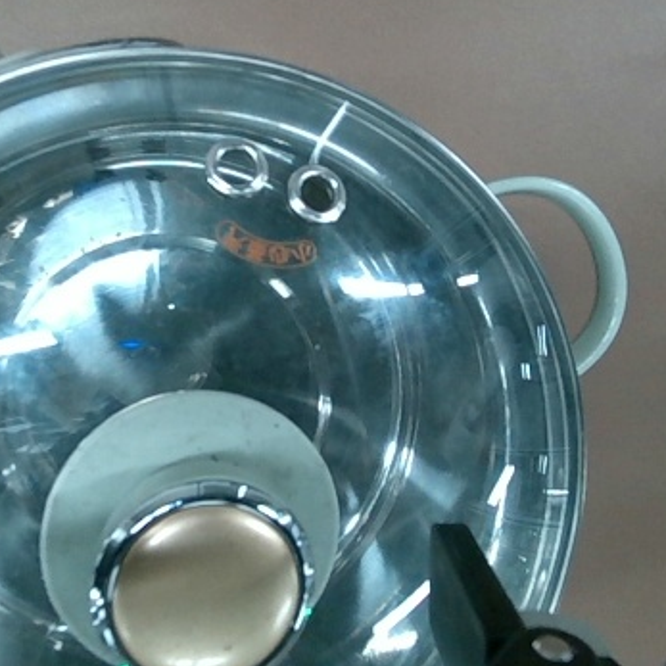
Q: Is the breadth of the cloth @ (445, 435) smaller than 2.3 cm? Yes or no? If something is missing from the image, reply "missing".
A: missing
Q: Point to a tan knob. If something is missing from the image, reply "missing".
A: (208, 588)
